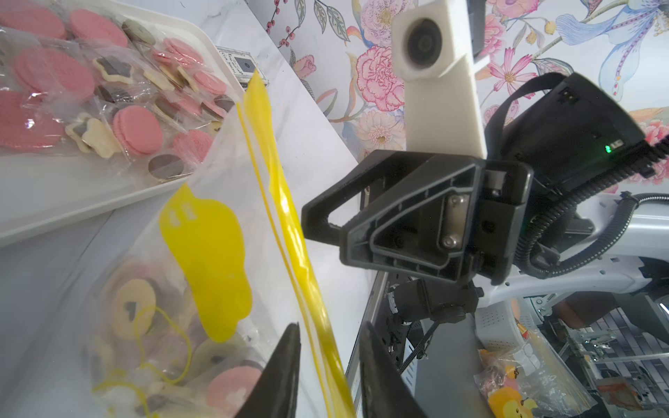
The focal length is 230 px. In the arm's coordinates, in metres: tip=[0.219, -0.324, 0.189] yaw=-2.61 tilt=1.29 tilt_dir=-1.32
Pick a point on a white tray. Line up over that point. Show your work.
White tray: pixel (56, 190)
Spot straight below the gripper: (330, 336)
Offset right in the picture ~ -0.136 m
Offset up in the picture ~ 0.103 m
Picture right, in the arm's axes = (cos(yaw), sin(yaw)) = (cos(-2.61), sin(-2.61)) = (-0.862, -0.507)
Picture up, in the arm's axes = (-sin(yaw), cos(yaw)) = (0.507, -0.862)
Move = offset right * picture right + offset up * picture up = -0.136 * (-0.862, -0.507) + 0.103 * (0.507, -0.862) = (0.169, -0.020) m
Target = tip + move = (0.219, -0.324) + (0.169, -0.020) = (0.388, -0.344) m
Length of the move = sqrt(0.169**2 + (-0.020)**2) = 0.170 m
Lined up to begin with (within 0.02 m)? 0.170 >= 0.02, so no
